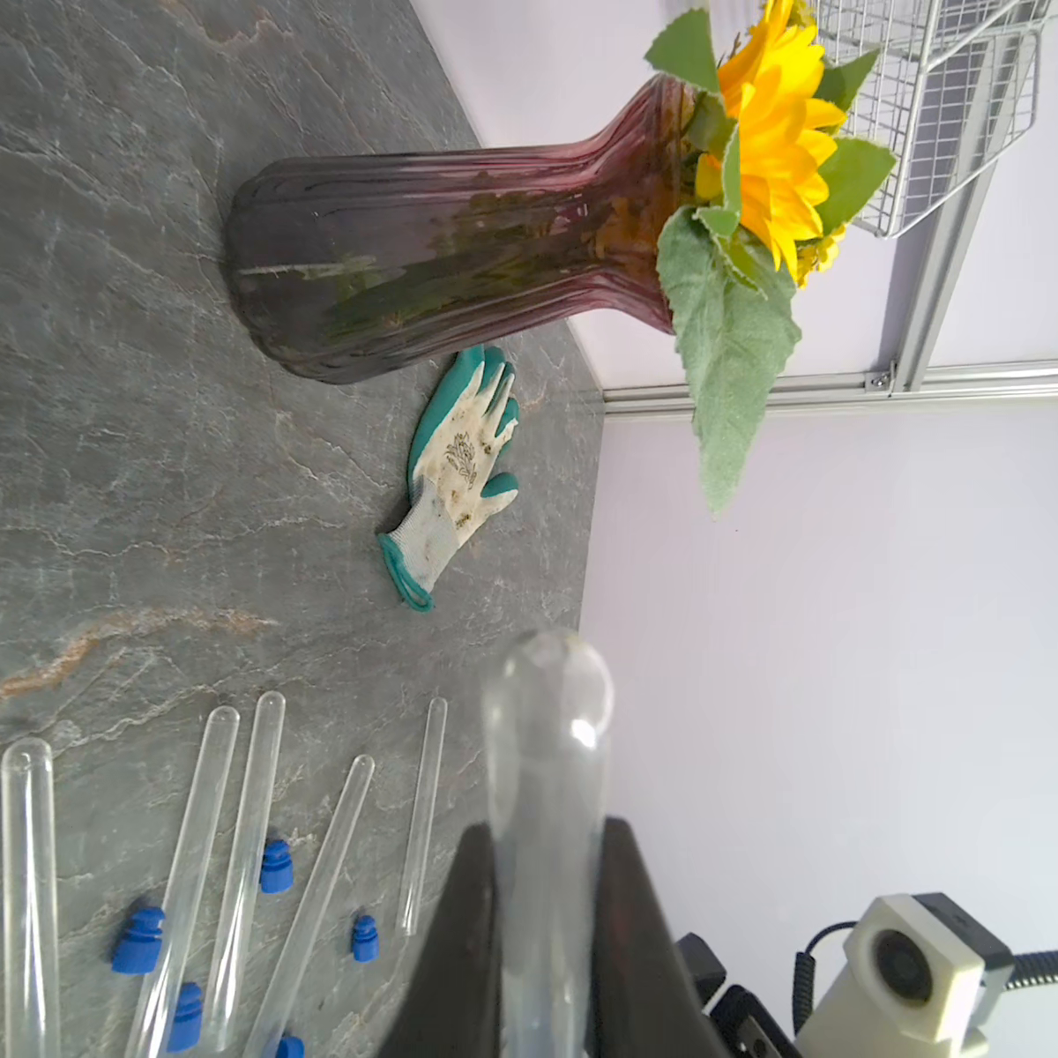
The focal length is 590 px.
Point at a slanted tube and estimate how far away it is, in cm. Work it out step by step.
Position in the image: (525, 707)
Endpoints: (495, 844), (600, 844)
Span in pixels = 600 - 495 = 105 px
Real span ~ 1.3 cm
Depth = focal length * real span / span in pixels = 590 * 1.3 / 105 = 7.3 cm
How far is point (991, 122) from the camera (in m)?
0.428
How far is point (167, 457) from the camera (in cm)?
25.6
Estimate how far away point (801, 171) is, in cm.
17.3
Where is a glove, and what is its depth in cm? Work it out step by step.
Position in the image: (465, 428)
Endpoints: (415, 609), (503, 355)
Span in pixels = sqrt((503 - 415)**2 + (609 - 355)**2) = 269 px
Real span ~ 20.7 cm
Depth = focal length * real span / span in pixels = 590 * 20.7 / 269 = 45.4 cm
